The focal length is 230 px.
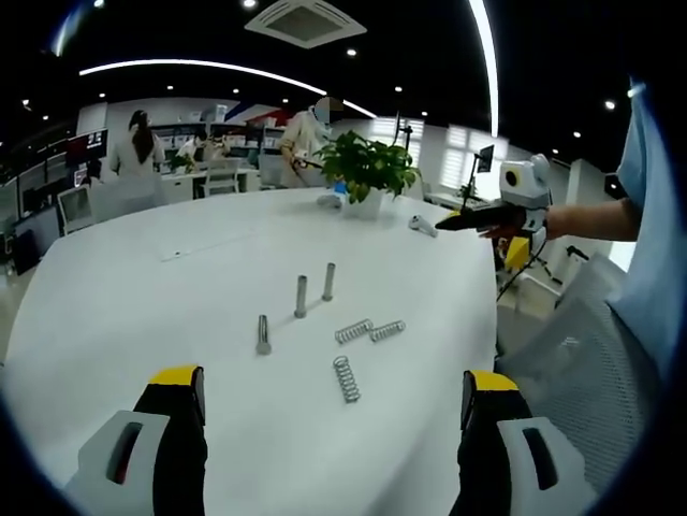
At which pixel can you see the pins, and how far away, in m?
[300, 296], 0.281 m

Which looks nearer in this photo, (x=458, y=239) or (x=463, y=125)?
(x=458, y=239)

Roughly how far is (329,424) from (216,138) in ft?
18.42

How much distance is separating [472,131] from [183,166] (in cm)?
584.9

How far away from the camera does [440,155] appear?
4510 mm

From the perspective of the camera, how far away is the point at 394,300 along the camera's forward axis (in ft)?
1.19

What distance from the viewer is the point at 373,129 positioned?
502.2 cm

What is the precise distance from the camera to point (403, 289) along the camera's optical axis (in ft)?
1.30

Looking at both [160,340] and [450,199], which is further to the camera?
[450,199]

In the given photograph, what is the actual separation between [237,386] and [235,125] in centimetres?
586.5

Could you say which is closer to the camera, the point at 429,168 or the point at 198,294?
the point at 198,294

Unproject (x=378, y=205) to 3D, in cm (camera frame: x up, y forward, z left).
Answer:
(23.5, 83.0, -15.5)

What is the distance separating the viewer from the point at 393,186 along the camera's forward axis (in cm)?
77.0

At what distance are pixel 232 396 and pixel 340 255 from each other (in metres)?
0.37

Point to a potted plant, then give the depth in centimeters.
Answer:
[366, 167], 72.3 centimeters

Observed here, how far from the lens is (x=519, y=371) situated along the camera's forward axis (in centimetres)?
20.2

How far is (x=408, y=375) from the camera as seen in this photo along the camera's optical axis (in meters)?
0.22

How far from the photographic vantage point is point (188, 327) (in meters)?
0.23

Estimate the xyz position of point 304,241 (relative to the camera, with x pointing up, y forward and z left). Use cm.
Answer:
(6.5, 54.8, 8.1)
